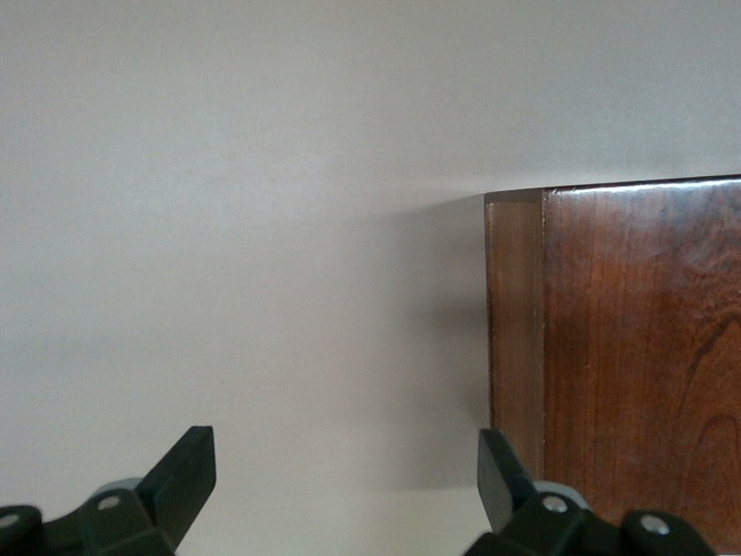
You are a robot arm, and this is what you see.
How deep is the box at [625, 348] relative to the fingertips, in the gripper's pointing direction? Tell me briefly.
21.3 cm ahead.
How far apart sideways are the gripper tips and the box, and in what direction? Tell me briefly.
I'd say 22.3 cm to the right.
